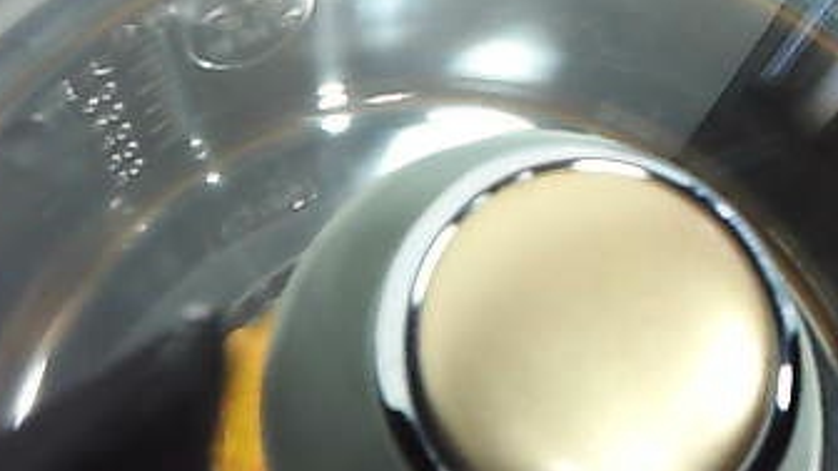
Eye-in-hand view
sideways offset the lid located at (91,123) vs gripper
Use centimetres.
8.0 centimetres left, approximately.
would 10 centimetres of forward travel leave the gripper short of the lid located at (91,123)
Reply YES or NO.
NO
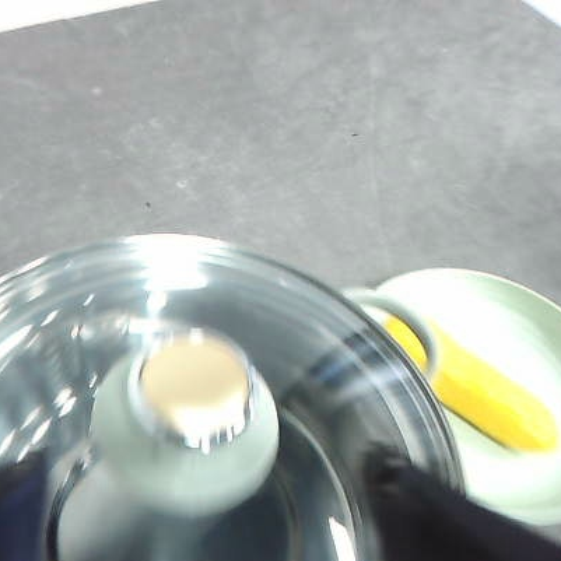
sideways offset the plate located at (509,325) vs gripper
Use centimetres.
22.8 centimetres right, approximately.
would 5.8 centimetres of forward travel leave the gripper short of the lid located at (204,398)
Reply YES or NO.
YES
